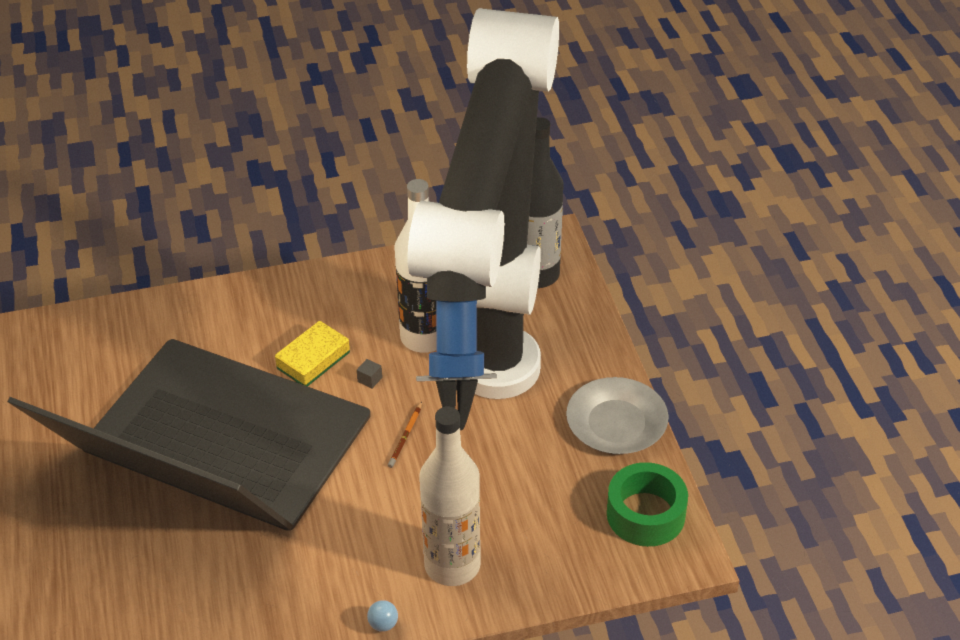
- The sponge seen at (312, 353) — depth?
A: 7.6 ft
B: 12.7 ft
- A
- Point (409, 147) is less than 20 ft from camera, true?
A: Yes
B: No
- A
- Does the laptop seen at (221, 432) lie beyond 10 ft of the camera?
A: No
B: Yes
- A
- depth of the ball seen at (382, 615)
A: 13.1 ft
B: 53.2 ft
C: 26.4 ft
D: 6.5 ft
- D
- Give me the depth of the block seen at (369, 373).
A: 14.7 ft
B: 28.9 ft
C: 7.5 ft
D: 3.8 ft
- C
